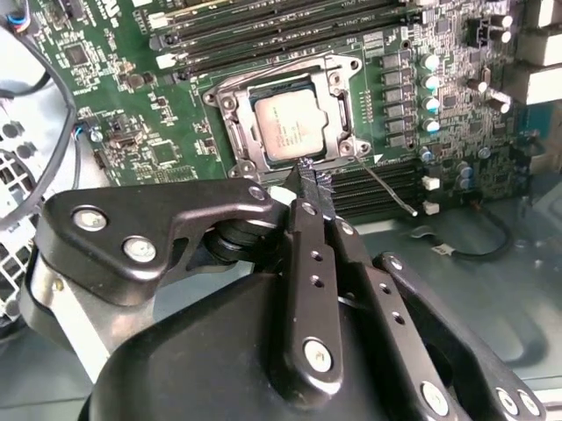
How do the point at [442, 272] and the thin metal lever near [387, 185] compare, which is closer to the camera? point at [442, 272]
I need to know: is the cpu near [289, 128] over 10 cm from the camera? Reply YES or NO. YES
